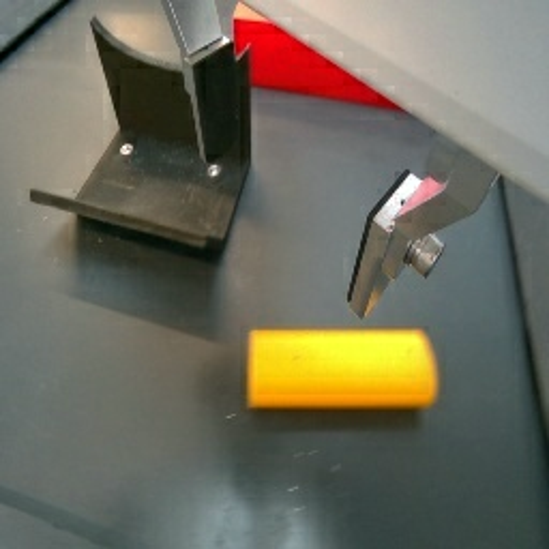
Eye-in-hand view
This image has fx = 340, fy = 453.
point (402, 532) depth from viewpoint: 16.4 cm
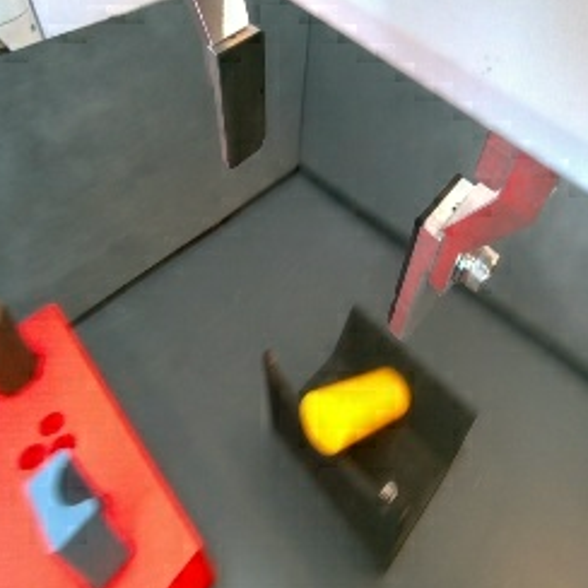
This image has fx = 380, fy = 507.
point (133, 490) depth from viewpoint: 24.4 cm
